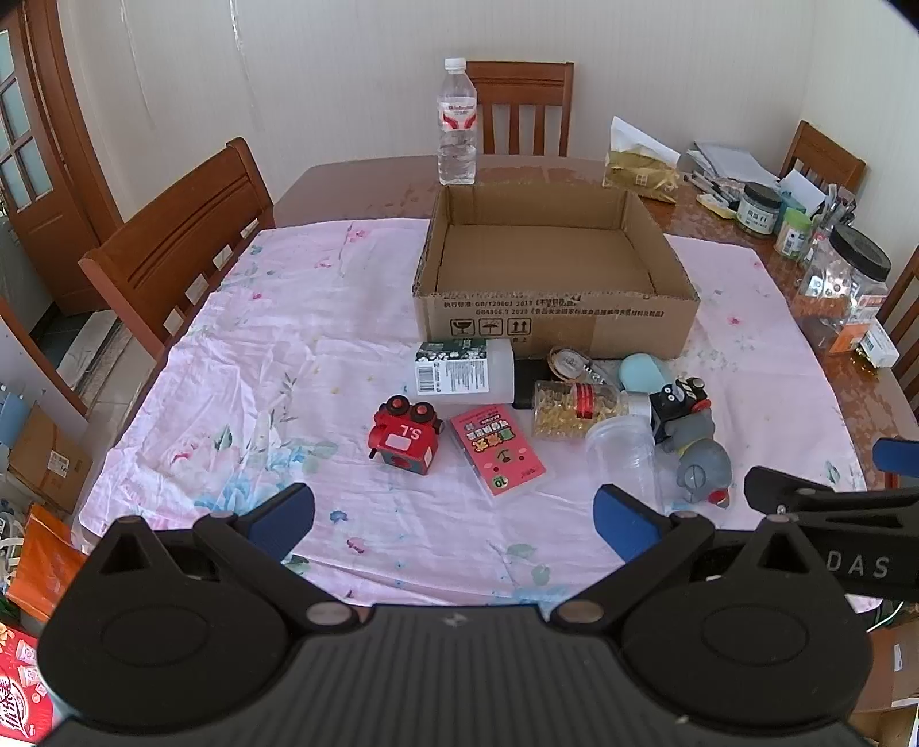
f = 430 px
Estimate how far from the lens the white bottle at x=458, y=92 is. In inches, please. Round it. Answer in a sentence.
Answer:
The white bottle at x=458, y=92 is at a depth of 21 inches.
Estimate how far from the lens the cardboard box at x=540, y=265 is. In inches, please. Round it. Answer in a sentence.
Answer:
The cardboard box at x=540, y=265 is at a depth of 18 inches.
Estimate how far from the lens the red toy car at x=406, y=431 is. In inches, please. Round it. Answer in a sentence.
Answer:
The red toy car at x=406, y=431 is at a depth of 12 inches.
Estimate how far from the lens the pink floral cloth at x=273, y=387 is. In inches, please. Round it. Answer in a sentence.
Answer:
The pink floral cloth at x=273, y=387 is at a depth of 15 inches.
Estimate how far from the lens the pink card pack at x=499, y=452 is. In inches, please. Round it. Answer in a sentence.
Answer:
The pink card pack at x=499, y=452 is at a depth of 13 inches.
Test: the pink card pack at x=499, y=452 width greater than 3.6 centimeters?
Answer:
Yes
